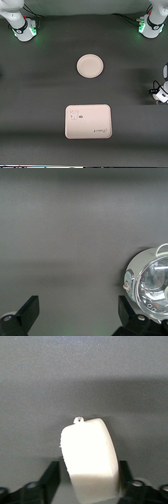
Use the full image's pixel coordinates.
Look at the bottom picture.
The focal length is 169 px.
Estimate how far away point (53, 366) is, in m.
0.138
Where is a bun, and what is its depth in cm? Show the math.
Pixel: (90, 458)
Endpoints: (78, 417), (102, 500)
Apparent size = √((102 − 78)² + (500 − 417)²) = 86 px
Actual size ≈ 6.9 cm
Distance from the camera = focal length × actual size ÷ apparent size = 169 × 6.9 ÷ 86 = 13.6 cm
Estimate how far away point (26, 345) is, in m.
0.134
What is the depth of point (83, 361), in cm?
13.6
